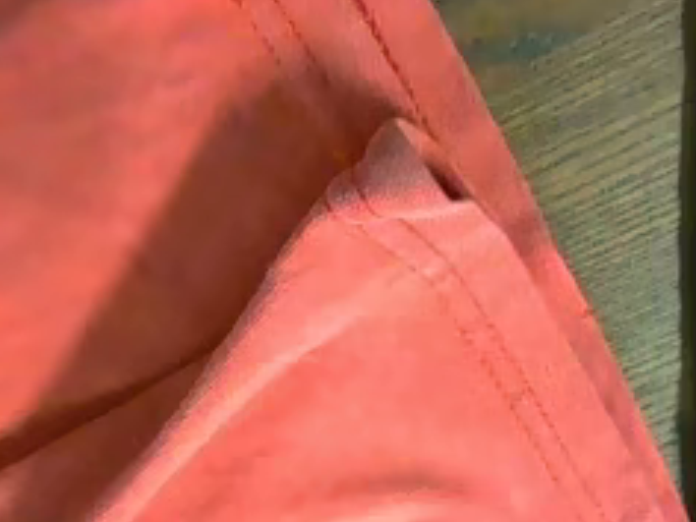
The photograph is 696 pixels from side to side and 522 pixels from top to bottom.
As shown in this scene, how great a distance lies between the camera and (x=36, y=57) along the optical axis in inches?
8.13

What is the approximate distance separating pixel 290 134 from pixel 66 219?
2.16 inches

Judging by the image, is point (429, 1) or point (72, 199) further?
point (72, 199)

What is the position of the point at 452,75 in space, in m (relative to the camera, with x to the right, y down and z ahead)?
(0.021, -0.037, 0.195)

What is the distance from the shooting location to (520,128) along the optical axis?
196 millimetres

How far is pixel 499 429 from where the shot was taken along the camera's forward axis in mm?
210

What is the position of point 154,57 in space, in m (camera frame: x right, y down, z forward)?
(-0.040, -0.042, 0.203)

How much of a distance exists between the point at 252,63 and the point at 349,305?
55 millimetres

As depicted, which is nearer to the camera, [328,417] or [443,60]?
[443,60]

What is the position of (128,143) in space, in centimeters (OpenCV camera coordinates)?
(-4.7, -2.5, 20.9)

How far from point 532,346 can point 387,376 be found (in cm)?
3.3

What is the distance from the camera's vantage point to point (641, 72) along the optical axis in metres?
0.19

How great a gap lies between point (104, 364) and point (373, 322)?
0.06 m

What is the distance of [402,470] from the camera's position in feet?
0.72

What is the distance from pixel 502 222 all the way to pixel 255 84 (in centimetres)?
5.9

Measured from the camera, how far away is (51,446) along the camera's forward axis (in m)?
0.23

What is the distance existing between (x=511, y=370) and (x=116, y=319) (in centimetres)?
9.0

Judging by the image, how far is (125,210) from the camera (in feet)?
0.70

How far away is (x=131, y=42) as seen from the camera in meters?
0.20

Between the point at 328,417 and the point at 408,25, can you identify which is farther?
the point at 328,417

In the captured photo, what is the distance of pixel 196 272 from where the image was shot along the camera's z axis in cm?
21.4
